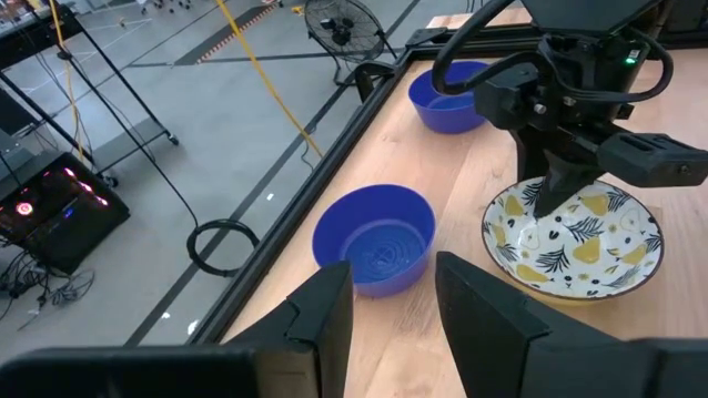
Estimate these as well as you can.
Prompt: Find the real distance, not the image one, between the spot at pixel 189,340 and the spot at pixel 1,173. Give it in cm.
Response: approx 212.8 cm

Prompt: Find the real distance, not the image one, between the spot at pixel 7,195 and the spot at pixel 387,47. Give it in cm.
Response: approx 240.6 cm

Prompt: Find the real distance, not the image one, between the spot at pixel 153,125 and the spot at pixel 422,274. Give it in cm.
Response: approx 310.8 cm

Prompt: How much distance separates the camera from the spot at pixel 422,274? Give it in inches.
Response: The camera is 13.6 in from the spot at pixel 422,274.

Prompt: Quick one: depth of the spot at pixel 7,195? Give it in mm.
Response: About 1713 mm from the camera.

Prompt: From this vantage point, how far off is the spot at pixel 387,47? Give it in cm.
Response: Approximately 267.0 cm.

